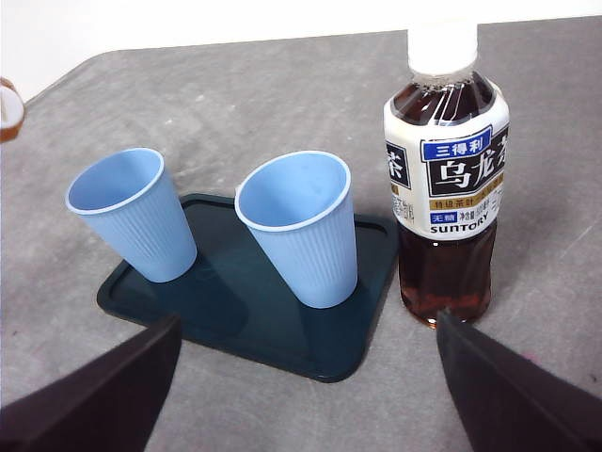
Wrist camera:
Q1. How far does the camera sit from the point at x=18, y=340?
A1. 0.400 metres

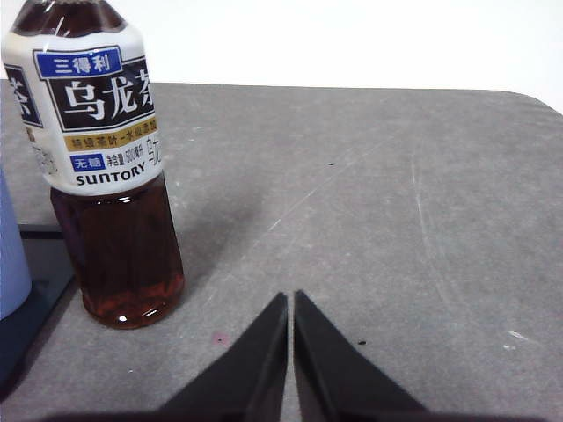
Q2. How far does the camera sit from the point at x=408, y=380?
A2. 0.227 metres

